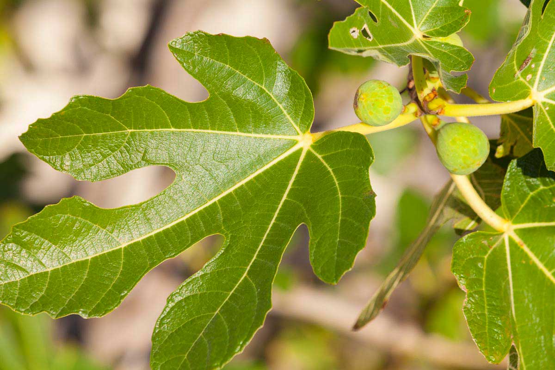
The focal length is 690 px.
The maximum extent of the leaf petiole @ (478, 107) is roughly 4.4 centimetres.
The scene depth at the green unripe fig @ (461, 147) is 28.0 centimetres.
Width-wise, the yellow-green stem @ (470, 190) comes in at 0.6 centimetres.
The real-world width of the green unripe fig @ (461, 147) is close to 2.2 centimetres.
The longest side of the yellow-green stem @ (470, 190) is approximately 6.1 centimetres.
A grasp on the leaf petiole @ (478, 107) requires a jaw opening of about 0.5 centimetres.
The distance separating the yellow-green stem @ (470, 190) and the green unripe fig @ (461, 147) is roughly 3.0 centimetres.
